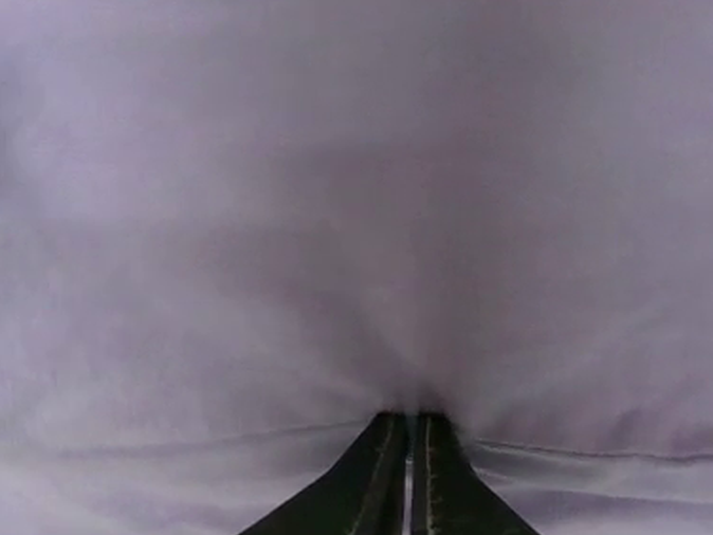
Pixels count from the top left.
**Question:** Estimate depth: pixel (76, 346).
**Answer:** 146 millimeters

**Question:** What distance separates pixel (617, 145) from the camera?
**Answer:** 104 millimeters

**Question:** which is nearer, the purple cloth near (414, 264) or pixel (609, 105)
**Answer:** Pixel (609, 105)

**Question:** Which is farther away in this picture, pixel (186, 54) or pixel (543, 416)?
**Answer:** Pixel (543, 416)

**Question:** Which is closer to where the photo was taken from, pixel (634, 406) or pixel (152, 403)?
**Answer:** Pixel (634, 406)

